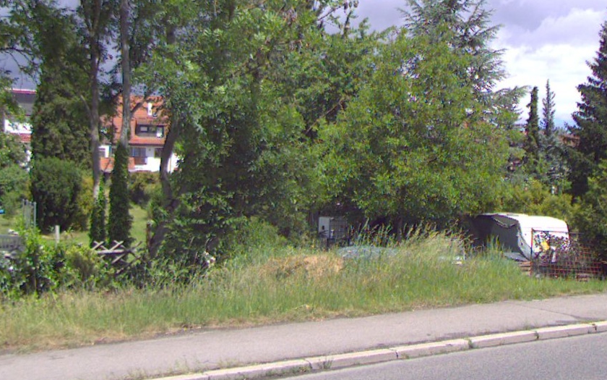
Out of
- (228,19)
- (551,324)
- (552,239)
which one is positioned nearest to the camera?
(551,324)

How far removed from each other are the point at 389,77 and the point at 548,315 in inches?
685

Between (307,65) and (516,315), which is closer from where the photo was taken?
(516,315)

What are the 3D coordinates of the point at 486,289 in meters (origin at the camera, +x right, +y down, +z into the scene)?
(2.77, 1.43, 10.78)

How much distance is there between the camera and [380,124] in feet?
92.5

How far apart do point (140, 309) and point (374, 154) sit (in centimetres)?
1847

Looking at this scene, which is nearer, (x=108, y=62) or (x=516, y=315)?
(x=516, y=315)

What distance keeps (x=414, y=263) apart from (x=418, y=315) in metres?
2.93

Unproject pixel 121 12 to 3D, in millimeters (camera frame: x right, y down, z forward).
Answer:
(-4761, -4454, 18588)

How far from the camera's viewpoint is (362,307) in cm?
935

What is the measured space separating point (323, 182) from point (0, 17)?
11.7m

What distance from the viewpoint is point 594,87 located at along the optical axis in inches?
1980

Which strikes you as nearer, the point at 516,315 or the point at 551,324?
the point at 551,324

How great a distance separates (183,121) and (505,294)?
5.76 metres

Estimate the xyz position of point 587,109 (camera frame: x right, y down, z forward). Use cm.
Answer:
(2011, -547, 5041)

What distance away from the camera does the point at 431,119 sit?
27.5 m

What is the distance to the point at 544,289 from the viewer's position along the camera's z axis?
1129 centimetres

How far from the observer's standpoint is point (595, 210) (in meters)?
23.7

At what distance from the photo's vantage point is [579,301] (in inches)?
399

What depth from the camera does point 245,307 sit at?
9135 millimetres

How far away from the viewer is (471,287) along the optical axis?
10833 mm

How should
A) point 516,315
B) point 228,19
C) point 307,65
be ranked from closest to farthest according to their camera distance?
point 516,315 → point 228,19 → point 307,65

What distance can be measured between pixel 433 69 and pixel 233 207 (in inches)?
766
